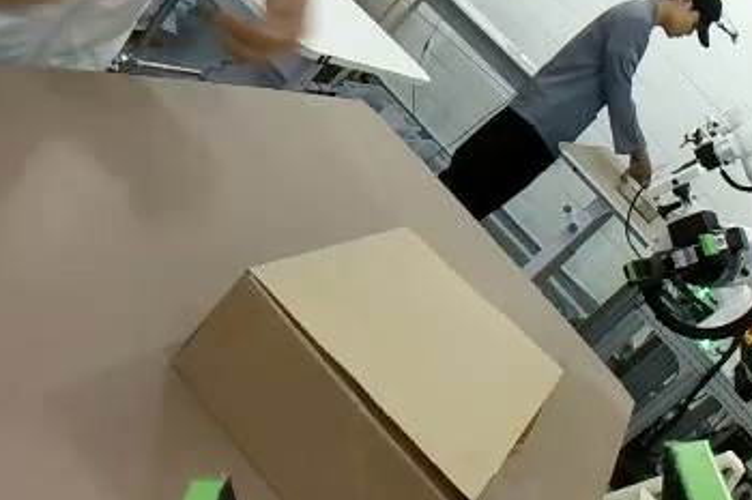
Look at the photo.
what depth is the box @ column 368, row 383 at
41.9 cm.
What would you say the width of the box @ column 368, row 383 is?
17.6 cm.
